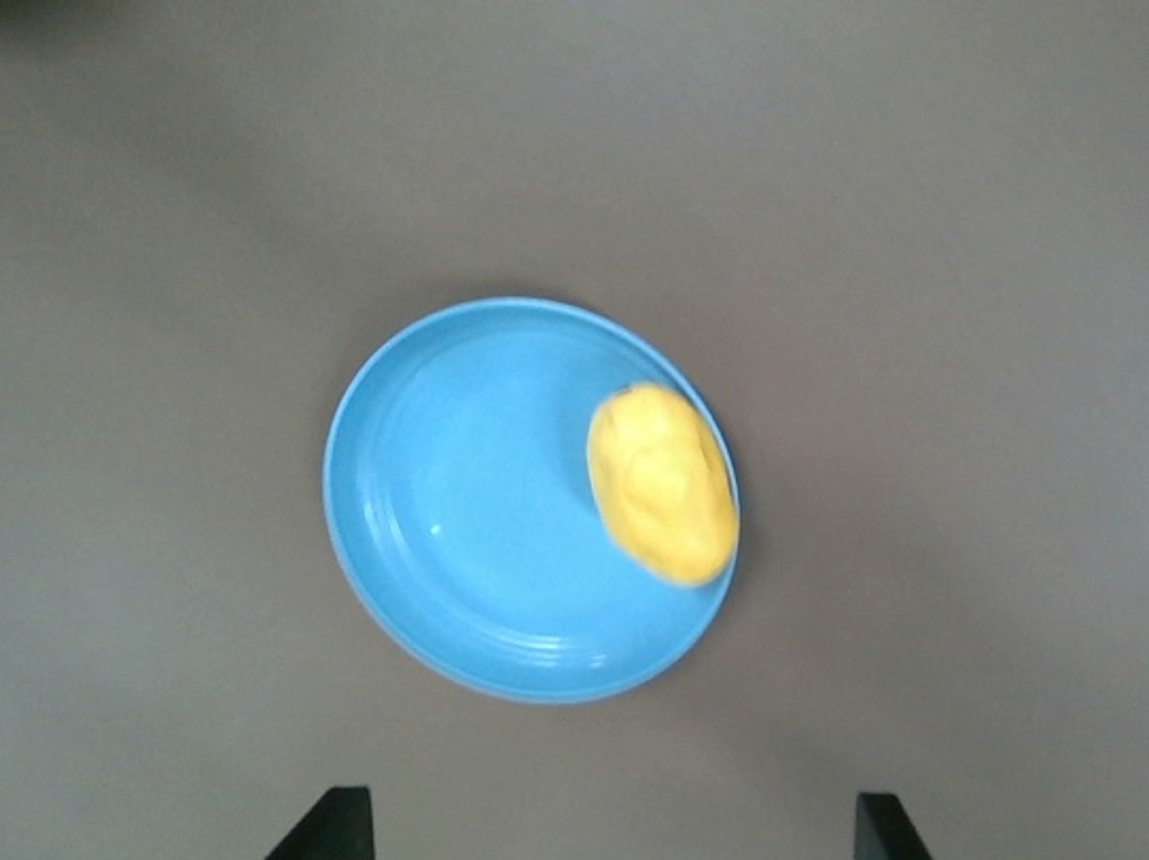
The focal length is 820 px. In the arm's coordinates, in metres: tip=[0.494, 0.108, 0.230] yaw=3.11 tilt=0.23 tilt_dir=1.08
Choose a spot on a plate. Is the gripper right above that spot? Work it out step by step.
Plate: at (490, 560)
Spot straight below the gripper: (689, 518)
Gap right in the image ≈ -0.102 m
Gap up in the image ≈ -0.040 m
Image right, in the arm's axes = (cos(yaw), sin(yaw)) = (cos(3.11), sin(3.11)) = (-1.000, 0.032)
Image up, in the arm's axes = (-sin(yaw), cos(yaw)) = (-0.032, -1.000)
Move = gap right × image right + gap up × image up = -0.102 × (-1.000, 0.032) + (-0.040) × (-0.032, -1.000) = (0.103, 0.037) m
Goal = tip + move = (0.494, 0.108) + (0.103, 0.037) = (0.597, 0.145) m
Distance to move = √(0.103² + 0.037²) = 0.109 m
Lined up (within 0.02 m)? 0.109 ≥ 0.02, so no
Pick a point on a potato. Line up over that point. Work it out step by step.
Potato: at (664, 484)
Spot straight below the gripper: (689, 518)
Gap right in the image ≈ -0.010 m
Gap up in the image ≈ 0.016 m
Image right, in the arm's axes = (cos(yaw), sin(yaw)) = (cos(3.11), sin(3.11)) = (-1.000, 0.032)
Image up, in the arm's axes = (-sin(yaw), cos(yaw)) = (-0.032, -1.000)
Move = gap right × image right + gap up × image up = -0.010 × (-1.000, 0.032) + 0.016 × (-0.032, -1.000) = (0.009, -0.016) m
Goal = tip + move = (0.494, 0.108) + (0.009, -0.016) = (0.503, 0.092) m
Distance to move = √(0.009² + (-0.016)²) = 0.018 m
Lined up before the move (within 0.02 m)? 0.018 < 0.02, so yes
